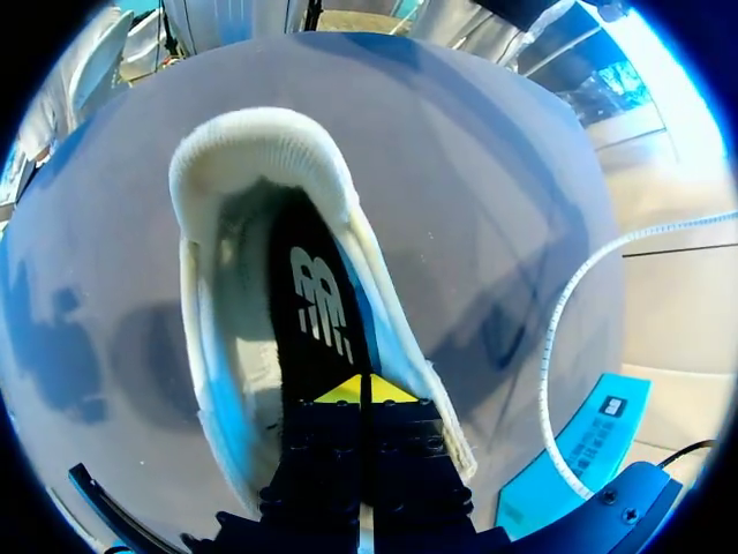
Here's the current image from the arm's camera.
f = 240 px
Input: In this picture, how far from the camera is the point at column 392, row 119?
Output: 18.2 cm
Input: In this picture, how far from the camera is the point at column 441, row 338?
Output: 18.5 cm
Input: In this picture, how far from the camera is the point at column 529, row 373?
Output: 22.0 cm
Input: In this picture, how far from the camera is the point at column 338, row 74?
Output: 17.0 cm
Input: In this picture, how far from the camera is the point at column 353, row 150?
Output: 17.1 cm
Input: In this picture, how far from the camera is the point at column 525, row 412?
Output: 22.0 cm
